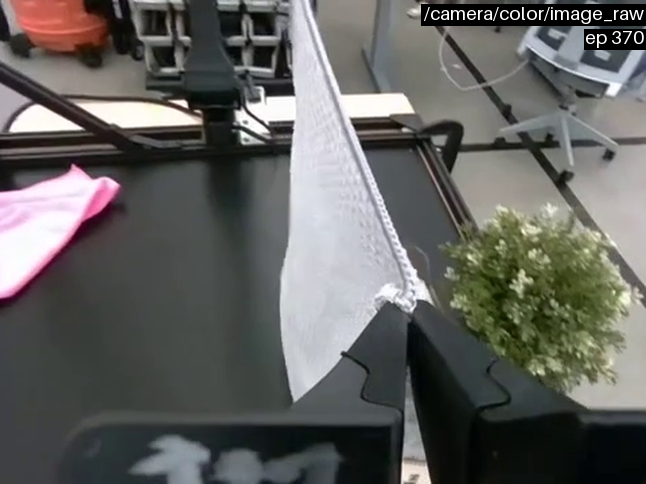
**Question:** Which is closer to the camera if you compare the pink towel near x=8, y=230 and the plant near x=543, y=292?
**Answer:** The plant.

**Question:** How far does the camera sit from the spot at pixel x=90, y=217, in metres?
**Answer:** 0.670 m.

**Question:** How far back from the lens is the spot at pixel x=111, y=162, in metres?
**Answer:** 0.751 m.

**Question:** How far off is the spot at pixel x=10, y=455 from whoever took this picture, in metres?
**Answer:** 0.453 m.

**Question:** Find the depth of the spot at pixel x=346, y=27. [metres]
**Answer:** 3.068 m.

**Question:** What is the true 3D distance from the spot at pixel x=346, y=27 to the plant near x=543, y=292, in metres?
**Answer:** 3.109 m.

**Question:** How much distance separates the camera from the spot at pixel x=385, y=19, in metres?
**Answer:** 2.482 m.

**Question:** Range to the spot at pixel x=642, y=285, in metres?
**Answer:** 1.659 m.

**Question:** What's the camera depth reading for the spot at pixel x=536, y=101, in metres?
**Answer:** 2.572 m.

